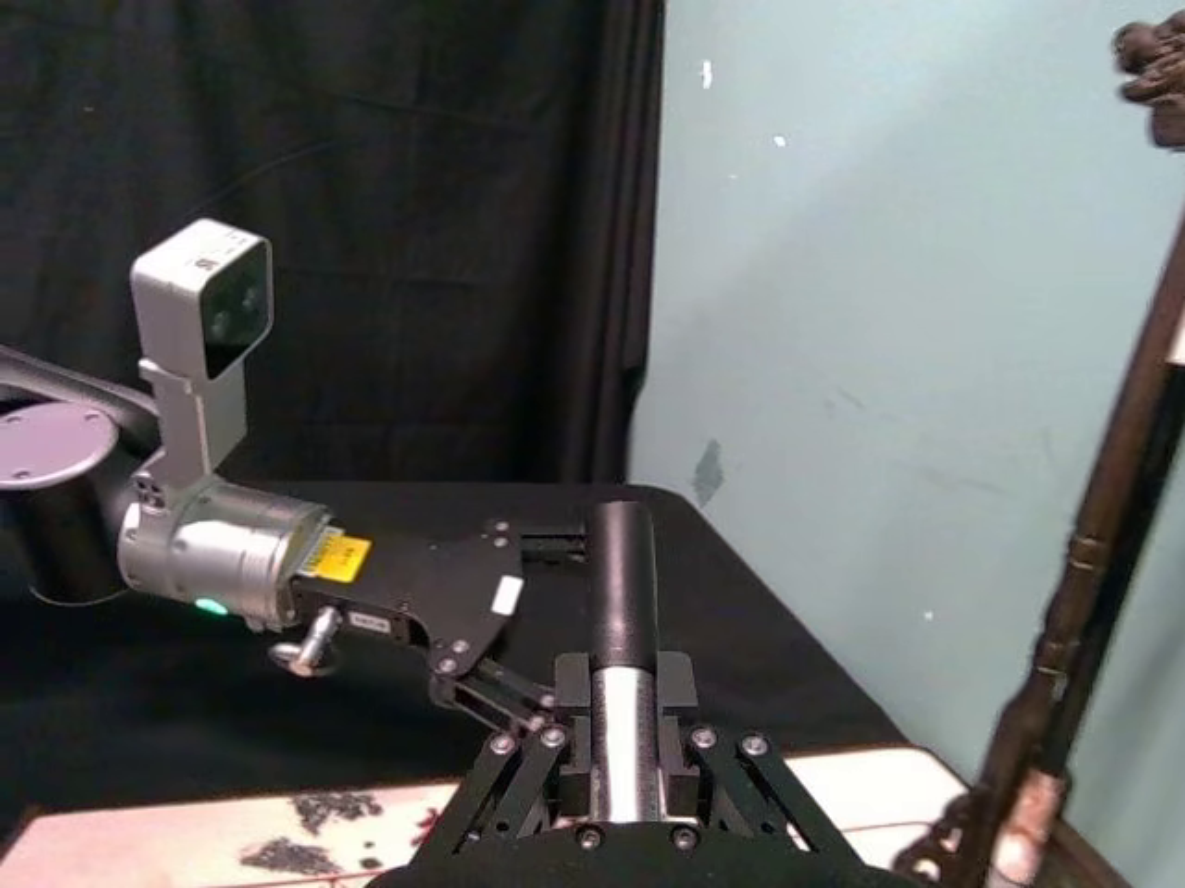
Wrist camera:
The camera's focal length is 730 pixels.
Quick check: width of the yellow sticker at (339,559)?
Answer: 0.02 meters.
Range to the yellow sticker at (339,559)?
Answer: 0.33 meters.
